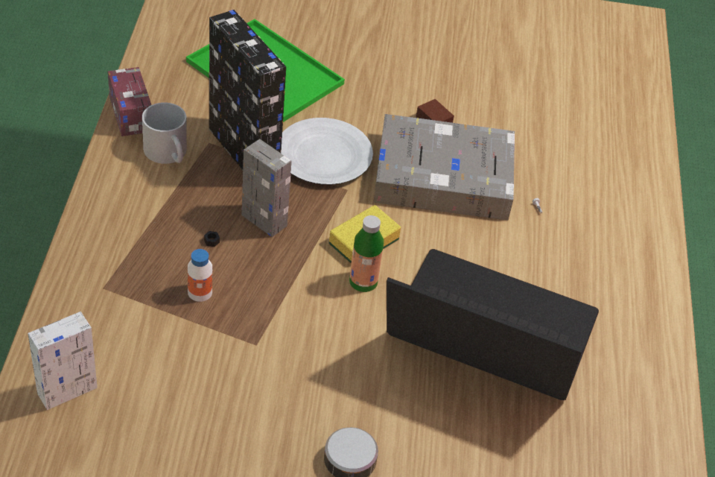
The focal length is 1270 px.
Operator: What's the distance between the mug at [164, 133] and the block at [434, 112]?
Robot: Approx. 0.56 m
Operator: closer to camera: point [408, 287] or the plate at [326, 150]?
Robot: Point [408, 287]
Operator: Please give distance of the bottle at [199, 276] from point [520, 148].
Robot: Approx. 0.77 m
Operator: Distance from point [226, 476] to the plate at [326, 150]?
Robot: Approx. 0.78 m
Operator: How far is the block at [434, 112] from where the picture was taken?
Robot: Approx. 2.61 m
